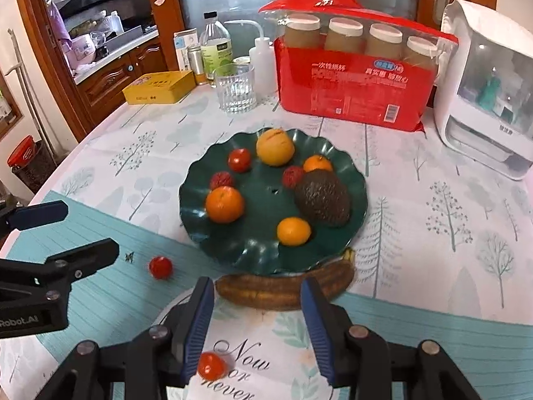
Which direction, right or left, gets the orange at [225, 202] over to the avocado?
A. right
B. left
A
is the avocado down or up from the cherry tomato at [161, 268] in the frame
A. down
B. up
B
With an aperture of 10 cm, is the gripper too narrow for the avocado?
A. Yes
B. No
B
